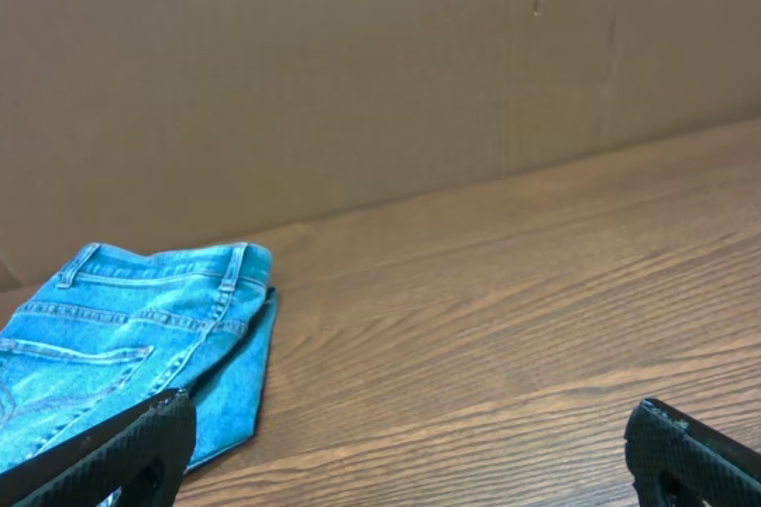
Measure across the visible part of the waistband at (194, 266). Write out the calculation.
Actual span ≈ 19.3 cm
Edge pixels: (64, 266), (269, 266)
Span in the image = 269 - 64 = 205 px
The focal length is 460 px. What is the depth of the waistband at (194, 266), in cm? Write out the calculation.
Distance from the camera = focal length × actual span / span in the image = 460 × 19.3 / 205 = 43.3 cm
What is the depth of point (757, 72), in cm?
62.6
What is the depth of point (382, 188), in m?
0.616
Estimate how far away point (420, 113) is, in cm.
56.7
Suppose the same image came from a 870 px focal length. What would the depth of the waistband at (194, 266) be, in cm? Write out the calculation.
Distance from the camera = focal length × actual span / span in the image = 870 × 19.3 / 205 = 81.9 cm
